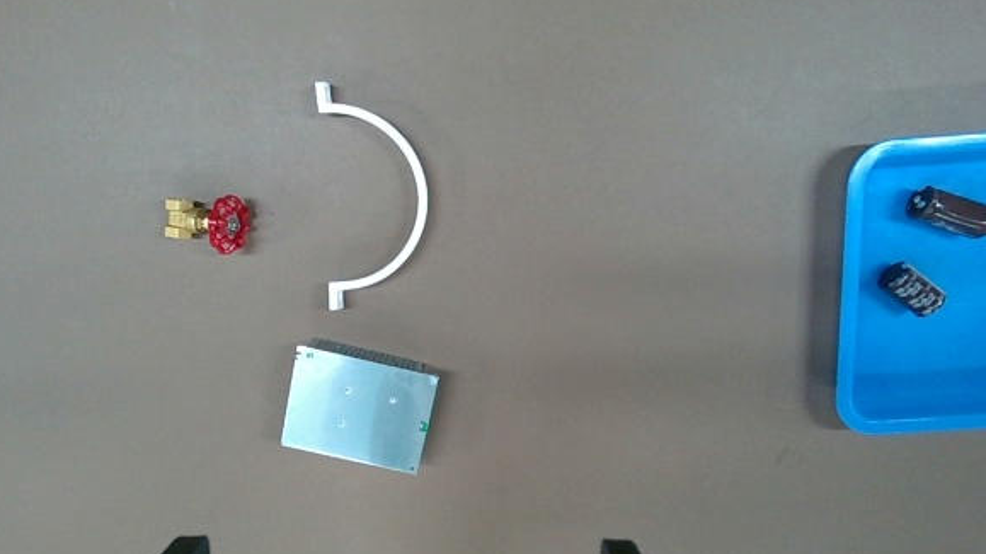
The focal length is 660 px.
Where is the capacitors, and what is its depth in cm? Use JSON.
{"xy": [915, 290], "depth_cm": 57.3}
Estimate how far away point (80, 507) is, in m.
0.67
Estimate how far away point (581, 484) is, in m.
0.65
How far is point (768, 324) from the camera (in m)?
0.61
